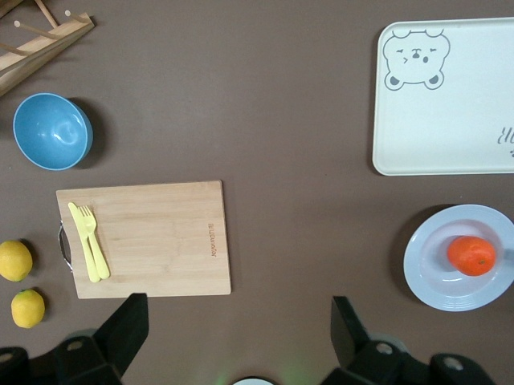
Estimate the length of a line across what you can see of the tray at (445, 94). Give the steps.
Physical span ≈ 26.7 cm
Edges: (443, 21), (443, 173)
Span in the image = 173 - 21 = 152 px
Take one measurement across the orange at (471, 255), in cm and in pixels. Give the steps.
Physical span ≈ 7.1 cm
Edges: (471, 236), (471, 275)
Span in the image = 275 - 236 = 39 px
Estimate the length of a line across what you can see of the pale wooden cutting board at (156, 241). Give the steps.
Physical span ≈ 32.5 cm
Edges: (70, 246), (226, 237)
Span in the image = √((226 - 70)² + (246 - 237)²) = 156 px
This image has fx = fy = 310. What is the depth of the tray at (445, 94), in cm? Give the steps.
Distance from the camera = focal length × physical span / span in the image = 310 × 26.7 / 152 = 54.5 cm
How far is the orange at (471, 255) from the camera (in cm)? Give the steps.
Distance from the camera = focal length × physical span / span in the image = 310 × 7.1 / 39 = 56.4 cm
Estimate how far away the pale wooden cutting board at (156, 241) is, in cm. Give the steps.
Distance from the camera = focal length × physical span / span in the image = 310 × 32.5 / 156 = 64.6 cm
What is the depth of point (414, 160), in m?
0.583
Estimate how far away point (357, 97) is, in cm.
56.5
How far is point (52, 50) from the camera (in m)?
0.553
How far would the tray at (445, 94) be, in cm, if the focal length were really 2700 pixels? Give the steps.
Distance from the camera = focal length × physical span / span in the image = 2700 × 26.7 / 152 = 474.3 cm
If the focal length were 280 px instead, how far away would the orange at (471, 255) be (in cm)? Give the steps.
Distance from the camera = focal length × physical span / span in the image = 280 × 7.1 / 39 = 51.0 cm
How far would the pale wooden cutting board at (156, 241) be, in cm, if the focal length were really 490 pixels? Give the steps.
Distance from the camera = focal length × physical span / span in the image = 490 × 32.5 / 156 = 102.1 cm
